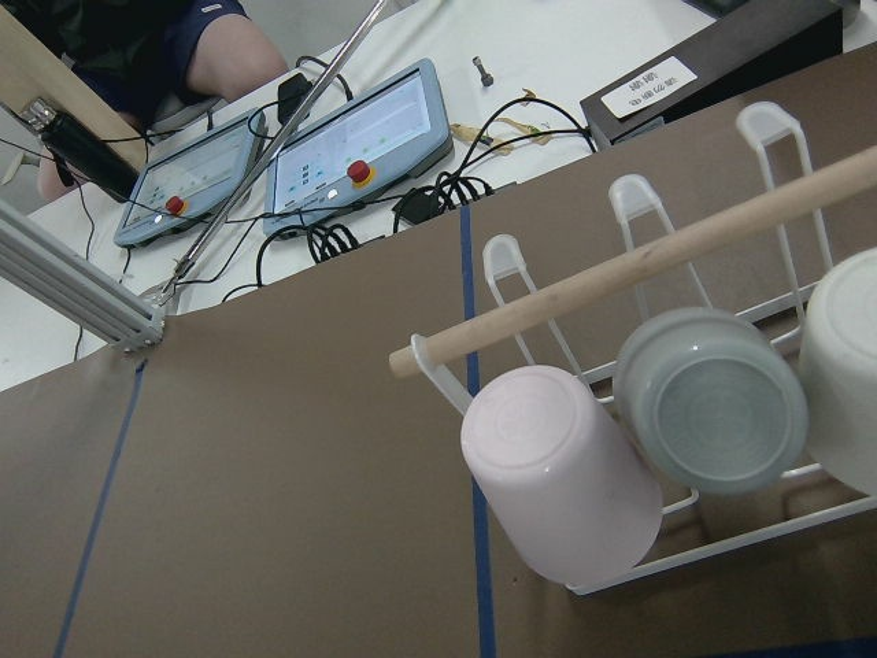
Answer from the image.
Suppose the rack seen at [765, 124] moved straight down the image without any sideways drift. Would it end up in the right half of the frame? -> yes
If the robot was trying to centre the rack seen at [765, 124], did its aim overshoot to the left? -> yes
